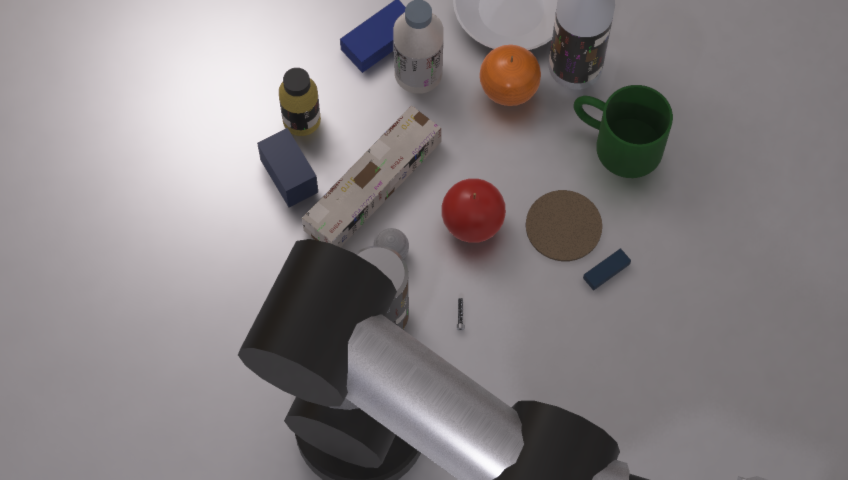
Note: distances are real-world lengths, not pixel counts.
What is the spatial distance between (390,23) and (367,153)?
0.18 meters

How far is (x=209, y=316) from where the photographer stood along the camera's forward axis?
6.259ft

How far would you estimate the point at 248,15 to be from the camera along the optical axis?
6.758 ft

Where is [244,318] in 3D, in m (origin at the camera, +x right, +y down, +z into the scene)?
(-0.198, 0.087, 1.907)

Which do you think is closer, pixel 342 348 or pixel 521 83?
pixel 342 348

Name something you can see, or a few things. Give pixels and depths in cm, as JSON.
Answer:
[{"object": "mug", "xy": [630, 129], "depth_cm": 199.7}, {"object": "box", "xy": [372, 178], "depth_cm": 193.5}]

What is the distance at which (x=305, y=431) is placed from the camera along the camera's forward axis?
1.73 metres

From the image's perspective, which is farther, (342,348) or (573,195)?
(573,195)

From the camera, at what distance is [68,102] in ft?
6.60

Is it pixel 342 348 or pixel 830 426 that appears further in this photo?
pixel 830 426

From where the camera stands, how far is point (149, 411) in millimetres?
1864

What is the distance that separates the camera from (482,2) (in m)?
2.06

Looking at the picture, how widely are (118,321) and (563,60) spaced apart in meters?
0.58

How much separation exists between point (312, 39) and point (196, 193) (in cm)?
23.8

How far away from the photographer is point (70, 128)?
199.9 centimetres

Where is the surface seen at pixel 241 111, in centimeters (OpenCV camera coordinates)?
(-21.2, -14.9, 200.9)

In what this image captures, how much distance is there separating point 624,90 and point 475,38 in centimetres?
19.9

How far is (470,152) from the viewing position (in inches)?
78.29
